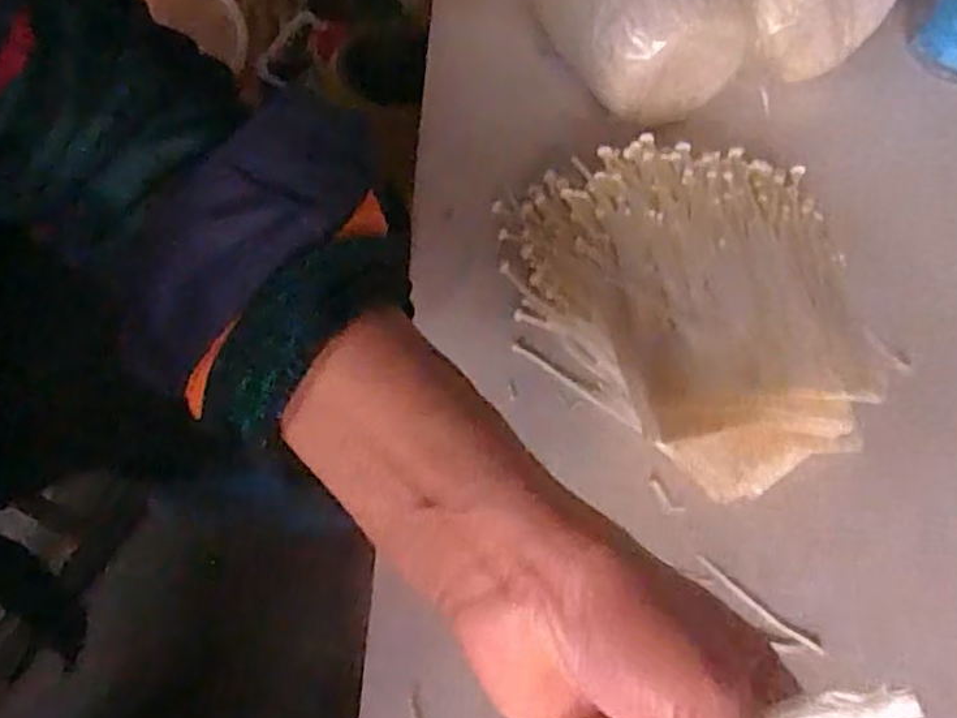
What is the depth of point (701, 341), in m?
0.335
